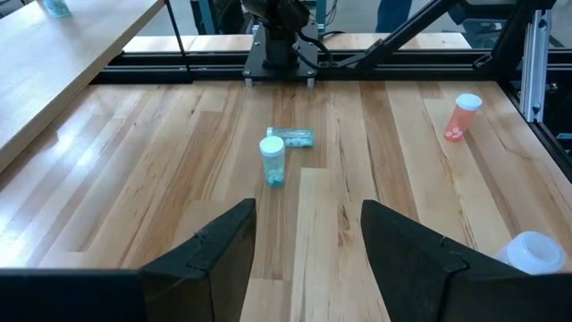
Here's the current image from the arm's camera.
Prompt: Is the pale cap still farther away than 10 cm along the line the tool tip is pointing? Format: JSON
Response: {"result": true}

Prompt: Side of the pink-red bottle with respect to the end effector: left or right? Format: JSON
Response: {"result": "right"}

Prompt: For alignment with the pale cap, is a left correction of the hand required? Format: JSON
Response: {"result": true}

Prompt: Along the approach axis, how far is the pink-red bottle ahead of the jaws, in cm? Format: JSON
Response: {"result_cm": 26.9}

